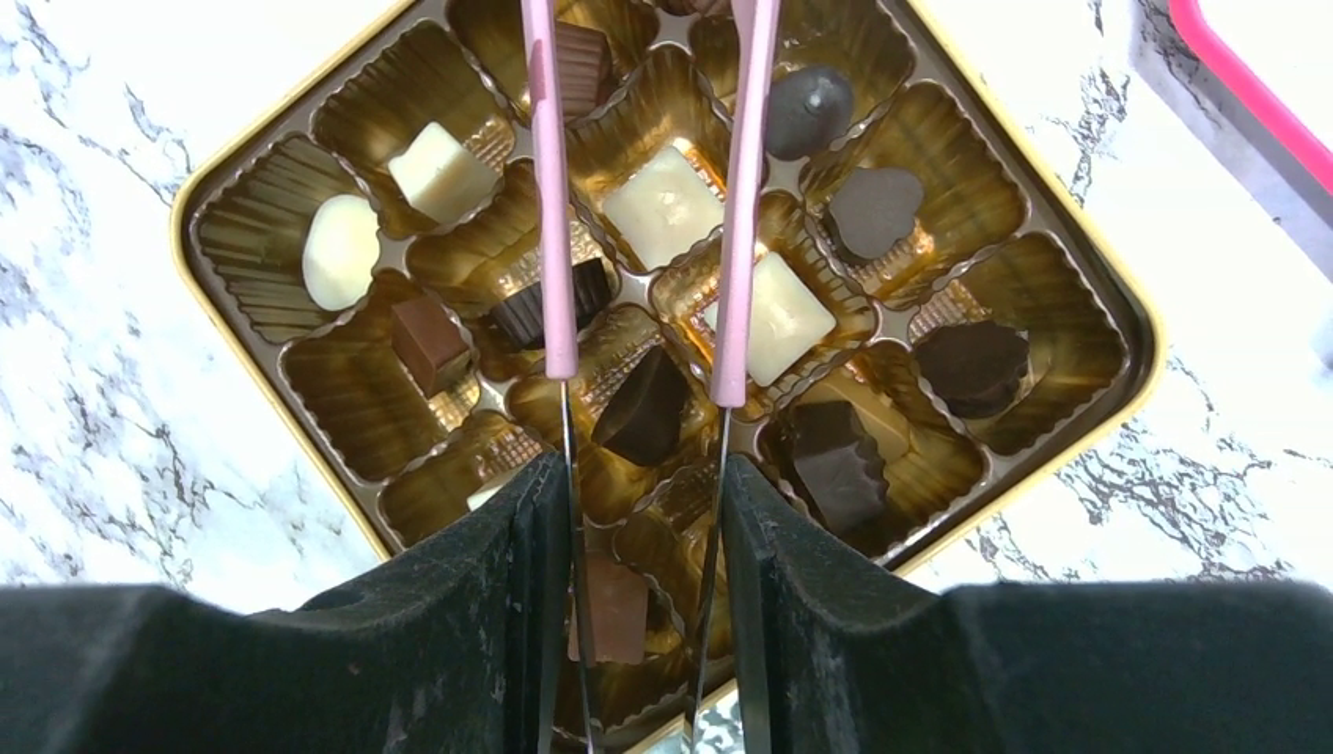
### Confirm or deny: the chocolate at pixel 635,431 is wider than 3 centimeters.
Nope.

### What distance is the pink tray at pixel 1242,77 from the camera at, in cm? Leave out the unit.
17.5

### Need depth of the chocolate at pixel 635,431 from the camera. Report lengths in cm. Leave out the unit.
18.3

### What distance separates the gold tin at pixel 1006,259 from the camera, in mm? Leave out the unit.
170

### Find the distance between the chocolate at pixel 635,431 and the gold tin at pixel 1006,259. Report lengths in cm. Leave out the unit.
10.4

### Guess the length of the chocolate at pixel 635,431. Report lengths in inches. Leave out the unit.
1.2

